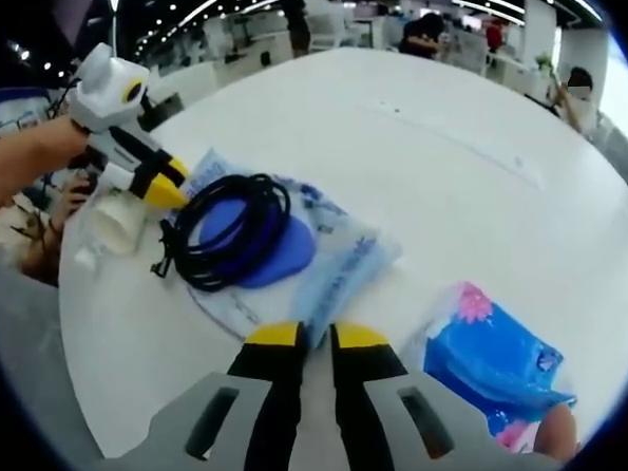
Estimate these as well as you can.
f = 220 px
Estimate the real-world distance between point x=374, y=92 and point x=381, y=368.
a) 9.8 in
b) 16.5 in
b
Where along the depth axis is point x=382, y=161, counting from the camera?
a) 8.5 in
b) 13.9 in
a
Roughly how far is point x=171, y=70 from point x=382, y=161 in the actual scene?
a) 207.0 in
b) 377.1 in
a
